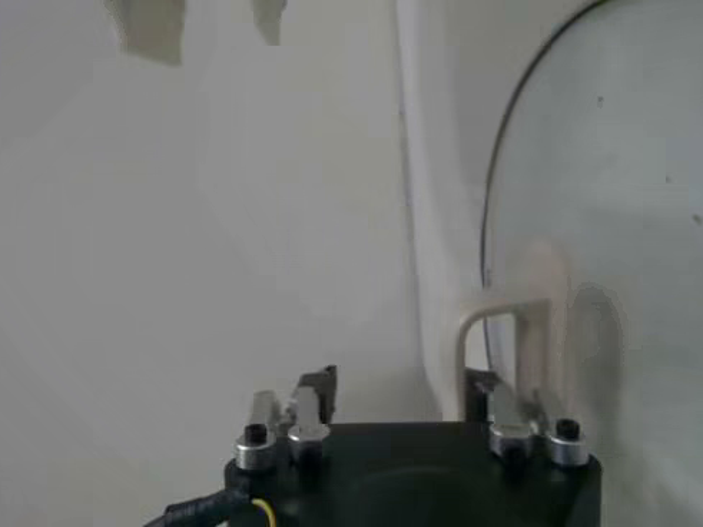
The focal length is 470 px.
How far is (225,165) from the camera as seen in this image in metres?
0.575

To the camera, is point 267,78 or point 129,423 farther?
point 129,423

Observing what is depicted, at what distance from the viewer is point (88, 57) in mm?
537

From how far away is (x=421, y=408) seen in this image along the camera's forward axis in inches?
26.45

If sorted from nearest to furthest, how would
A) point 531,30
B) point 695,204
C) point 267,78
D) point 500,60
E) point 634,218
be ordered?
point 695,204
point 634,218
point 531,30
point 500,60
point 267,78

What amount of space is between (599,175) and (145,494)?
0.716 m

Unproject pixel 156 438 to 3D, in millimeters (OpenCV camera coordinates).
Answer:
(-266, 240, 648)

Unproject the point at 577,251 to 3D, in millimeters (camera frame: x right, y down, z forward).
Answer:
(103, -6, 211)

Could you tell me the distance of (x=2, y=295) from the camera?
0.591 meters

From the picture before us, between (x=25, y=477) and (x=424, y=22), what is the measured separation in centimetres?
75.3

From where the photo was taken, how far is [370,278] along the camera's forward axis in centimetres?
62.2

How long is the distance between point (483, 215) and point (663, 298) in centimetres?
18.0

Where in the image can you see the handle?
[510,307]

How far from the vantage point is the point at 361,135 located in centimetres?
58.0

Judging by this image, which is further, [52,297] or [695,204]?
[52,297]

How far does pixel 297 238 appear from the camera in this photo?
0.602 metres

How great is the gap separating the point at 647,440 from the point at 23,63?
662 mm

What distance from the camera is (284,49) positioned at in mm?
551
